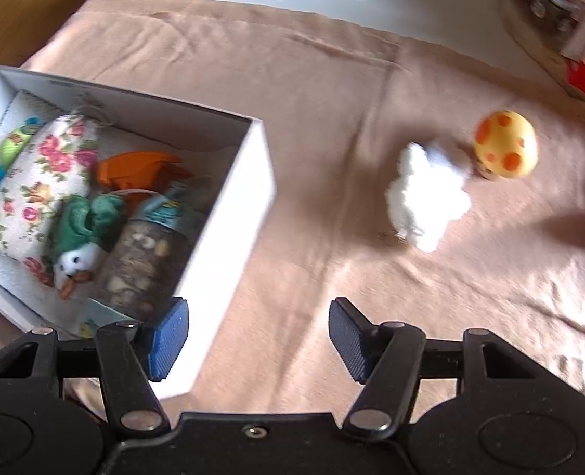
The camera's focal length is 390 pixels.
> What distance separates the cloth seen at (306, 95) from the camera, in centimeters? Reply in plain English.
The z-distance from the camera to the cloth seen at (306, 95) is 35.2 centimeters.
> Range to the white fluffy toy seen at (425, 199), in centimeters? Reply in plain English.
The white fluffy toy seen at (425, 199) lies at roughly 28.7 centimeters from the camera.
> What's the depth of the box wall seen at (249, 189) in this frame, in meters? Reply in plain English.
From where the picture was taken, the box wall seen at (249, 189) is about 0.252 meters away.
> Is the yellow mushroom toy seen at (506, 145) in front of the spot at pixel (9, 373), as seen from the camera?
No.
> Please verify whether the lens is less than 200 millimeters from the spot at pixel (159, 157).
No.
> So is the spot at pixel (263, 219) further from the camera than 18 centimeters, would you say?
Yes.
